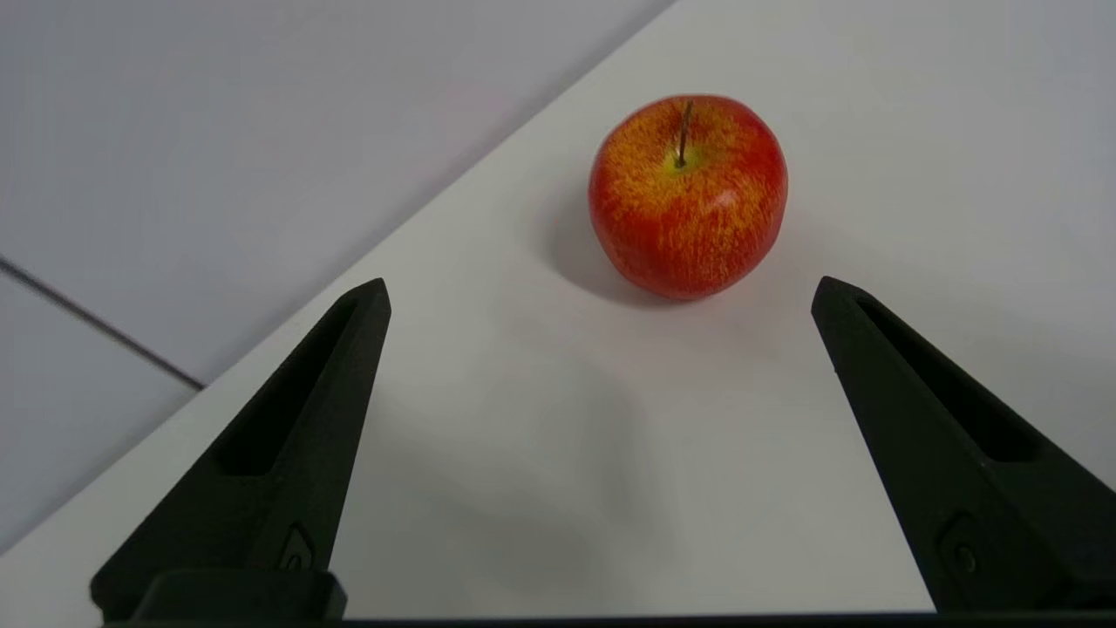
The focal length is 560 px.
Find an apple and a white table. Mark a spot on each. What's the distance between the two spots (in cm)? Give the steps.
Apple: pixel (688, 194), depth ≈ 20.3 cm
White table: pixel (540, 489), depth ≈ 22.0 cm
Gap across the image ≈ 12.4 cm
Depth gap = 22.0 - 20.3 = 1.7 cm
Straight-line distance = √(gap across the image² + depth gap²) = √(12.4² + 1.7²) = 12.5 cm
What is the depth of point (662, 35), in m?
0.379
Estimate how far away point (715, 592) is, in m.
0.189
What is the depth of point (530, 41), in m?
0.341
